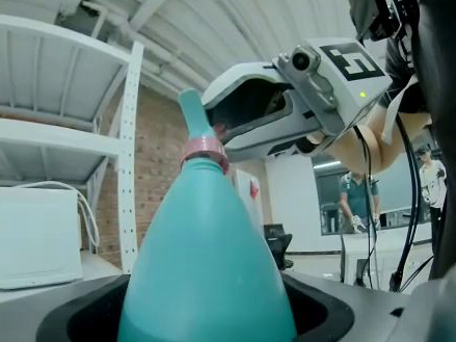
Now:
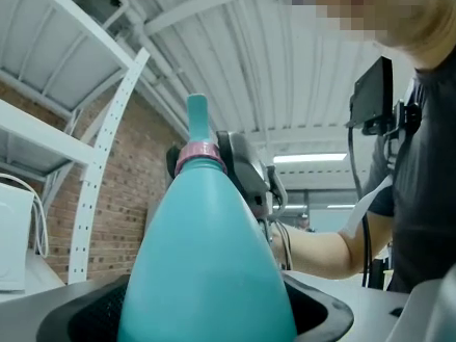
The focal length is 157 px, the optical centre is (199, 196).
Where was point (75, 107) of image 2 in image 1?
[93, 117]
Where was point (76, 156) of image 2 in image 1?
[106, 150]
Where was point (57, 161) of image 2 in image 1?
[92, 165]
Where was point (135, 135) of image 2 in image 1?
[157, 127]
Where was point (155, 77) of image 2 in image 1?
[157, 66]
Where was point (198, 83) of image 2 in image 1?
[201, 58]
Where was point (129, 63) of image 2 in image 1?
[127, 58]
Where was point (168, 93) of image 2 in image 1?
[175, 77]
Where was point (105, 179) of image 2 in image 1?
[140, 173]
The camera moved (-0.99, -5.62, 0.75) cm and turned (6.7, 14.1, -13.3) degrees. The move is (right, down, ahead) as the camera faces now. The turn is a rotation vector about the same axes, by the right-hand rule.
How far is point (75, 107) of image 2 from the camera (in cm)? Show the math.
In image 1: (93, 117)
Lens distortion: too large to triangulate
Estimated depth ≈ 74.5 cm
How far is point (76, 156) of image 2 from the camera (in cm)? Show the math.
In image 1: (106, 150)
Lens distortion: too large to triangulate
Estimated depth ≈ 36.0 cm
